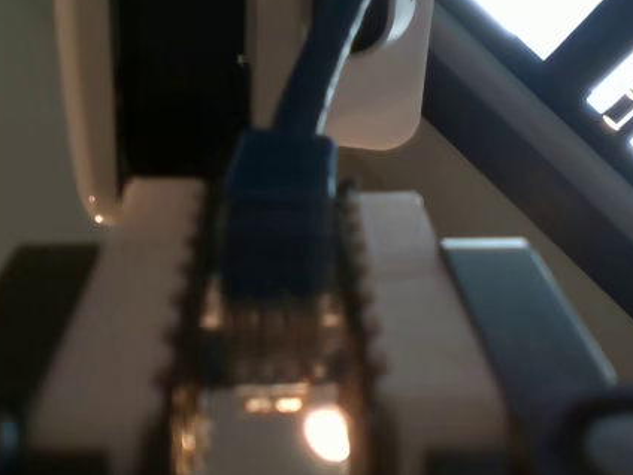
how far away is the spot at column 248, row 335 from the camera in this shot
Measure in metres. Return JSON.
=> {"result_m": 0.098}
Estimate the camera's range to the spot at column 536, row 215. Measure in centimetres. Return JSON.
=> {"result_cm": 359.0}
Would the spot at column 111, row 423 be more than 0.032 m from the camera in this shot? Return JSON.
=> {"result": true}
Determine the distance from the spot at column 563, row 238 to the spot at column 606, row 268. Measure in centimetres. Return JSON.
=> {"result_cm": 19.4}
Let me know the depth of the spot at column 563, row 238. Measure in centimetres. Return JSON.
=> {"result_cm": 358.0}
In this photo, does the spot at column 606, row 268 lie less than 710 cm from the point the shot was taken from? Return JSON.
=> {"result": true}
